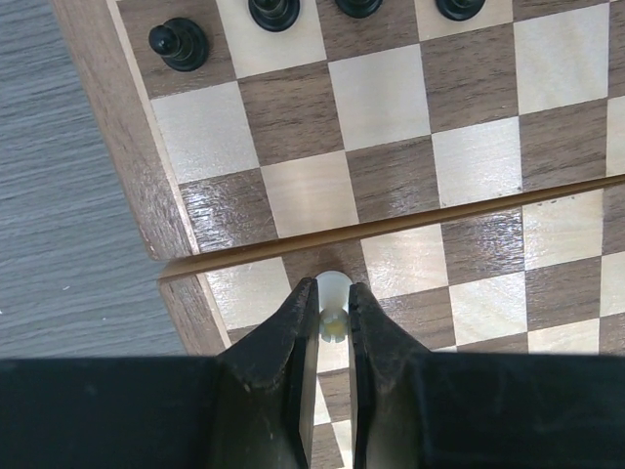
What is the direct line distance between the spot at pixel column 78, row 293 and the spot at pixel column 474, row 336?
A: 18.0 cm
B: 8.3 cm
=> A: 18.0 cm
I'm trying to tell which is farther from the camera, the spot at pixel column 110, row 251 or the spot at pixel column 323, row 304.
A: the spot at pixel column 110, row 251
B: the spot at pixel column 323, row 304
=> A: the spot at pixel column 110, row 251
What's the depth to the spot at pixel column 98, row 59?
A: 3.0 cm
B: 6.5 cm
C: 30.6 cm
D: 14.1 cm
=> D: 14.1 cm
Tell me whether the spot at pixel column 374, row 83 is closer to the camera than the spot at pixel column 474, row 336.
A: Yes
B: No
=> A: Yes
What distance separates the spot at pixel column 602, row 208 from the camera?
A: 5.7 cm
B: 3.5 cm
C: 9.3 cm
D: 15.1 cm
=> D: 15.1 cm
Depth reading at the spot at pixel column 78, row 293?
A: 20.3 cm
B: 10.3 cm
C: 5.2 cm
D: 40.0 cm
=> A: 20.3 cm
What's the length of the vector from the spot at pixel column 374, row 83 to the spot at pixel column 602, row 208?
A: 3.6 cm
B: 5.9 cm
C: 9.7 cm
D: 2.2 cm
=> C: 9.7 cm
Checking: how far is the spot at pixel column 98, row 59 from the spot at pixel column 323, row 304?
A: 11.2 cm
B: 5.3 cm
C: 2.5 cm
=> A: 11.2 cm
